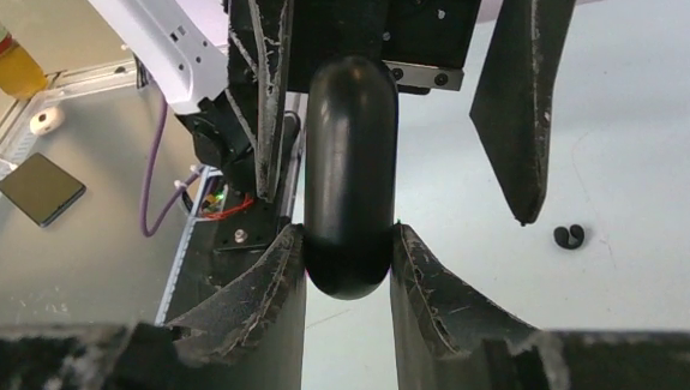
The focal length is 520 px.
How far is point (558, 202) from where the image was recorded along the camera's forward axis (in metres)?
0.497

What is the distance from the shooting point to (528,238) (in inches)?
18.94

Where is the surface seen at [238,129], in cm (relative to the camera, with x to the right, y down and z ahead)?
(-10.5, -6.5, 51.0)

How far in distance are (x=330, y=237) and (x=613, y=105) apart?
0.528 meters

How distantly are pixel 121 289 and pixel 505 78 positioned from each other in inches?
20.42

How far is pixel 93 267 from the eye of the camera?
0.611 m

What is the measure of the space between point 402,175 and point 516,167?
40.2cm

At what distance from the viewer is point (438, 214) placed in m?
0.526

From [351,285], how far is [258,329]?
5.8 centimetres

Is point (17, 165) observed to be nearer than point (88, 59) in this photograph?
Yes

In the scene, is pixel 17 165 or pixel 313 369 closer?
pixel 313 369

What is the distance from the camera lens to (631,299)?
16.59 inches

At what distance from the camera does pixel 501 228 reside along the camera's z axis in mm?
495

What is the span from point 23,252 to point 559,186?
647 millimetres

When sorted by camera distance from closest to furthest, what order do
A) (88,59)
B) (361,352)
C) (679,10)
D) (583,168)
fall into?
(361,352)
(583,168)
(679,10)
(88,59)

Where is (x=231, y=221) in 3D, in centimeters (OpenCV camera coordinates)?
(-12.8, 2.9, 58.4)

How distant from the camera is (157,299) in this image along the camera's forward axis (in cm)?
55.4

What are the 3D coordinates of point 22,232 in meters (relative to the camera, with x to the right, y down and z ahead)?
(-0.429, 0.049, 0.689)

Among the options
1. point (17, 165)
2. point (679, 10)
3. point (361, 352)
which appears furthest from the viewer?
point (17, 165)

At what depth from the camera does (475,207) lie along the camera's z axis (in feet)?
1.702

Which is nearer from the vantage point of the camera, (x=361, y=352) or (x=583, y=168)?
(x=361, y=352)

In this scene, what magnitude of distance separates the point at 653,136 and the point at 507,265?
0.210 m

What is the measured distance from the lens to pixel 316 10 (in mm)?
200
